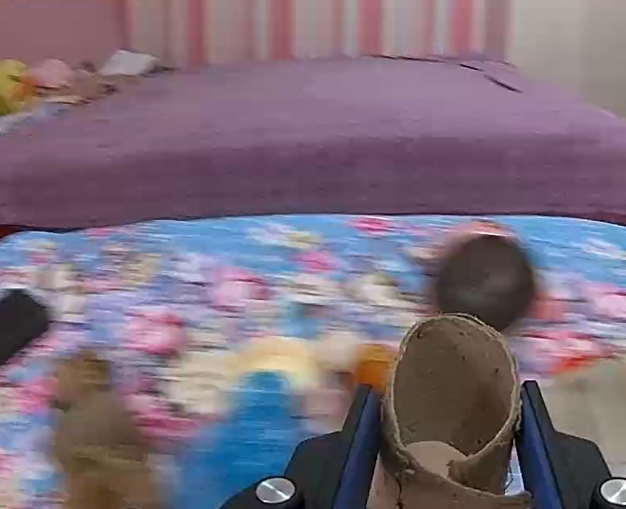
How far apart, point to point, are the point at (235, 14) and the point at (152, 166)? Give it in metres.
~2.079 metres
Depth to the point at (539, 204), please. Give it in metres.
Maybe 0.967 metres.
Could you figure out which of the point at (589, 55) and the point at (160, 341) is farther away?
The farther one is the point at (589, 55).
